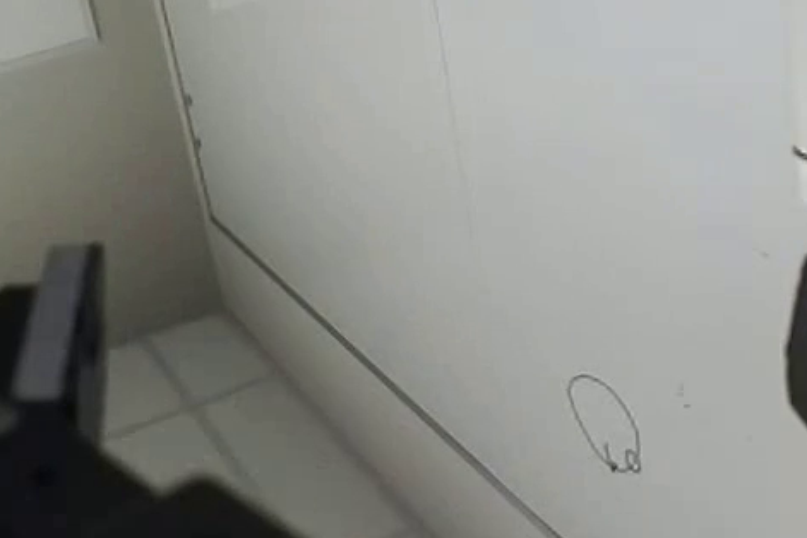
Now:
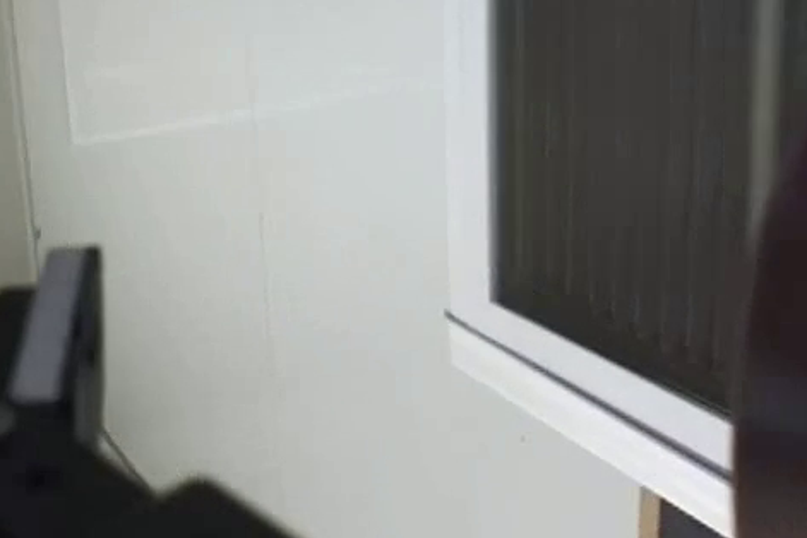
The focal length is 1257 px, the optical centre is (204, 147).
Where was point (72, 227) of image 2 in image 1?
[219, 91]
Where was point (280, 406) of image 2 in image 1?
[471, 247]
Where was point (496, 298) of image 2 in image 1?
out of view
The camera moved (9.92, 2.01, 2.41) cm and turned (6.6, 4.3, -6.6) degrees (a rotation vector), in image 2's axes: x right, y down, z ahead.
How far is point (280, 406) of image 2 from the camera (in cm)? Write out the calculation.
In image 1: (471, 247)
Lens distortion: small
With the camera's turn undone = (471, 247) rotated by (-6.6, -4.3, 6.6) degrees = (356, 417)
Shift in x = 356 - 280 = 76 px
Pixels from centre = 356 - 204 = 152 px
Depth = (focal length * move right - pixels from centre * move ahead) / shift = (1257 * 9.92 - 152 * 2.41) / 76 = (12469.44 - 366.32) / 76 = 12103.12 / 76 = 159.3 cm
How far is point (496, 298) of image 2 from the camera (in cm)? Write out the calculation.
In image 1: out of view, so can't triangulate
Depth by eye: about 46.8 cm
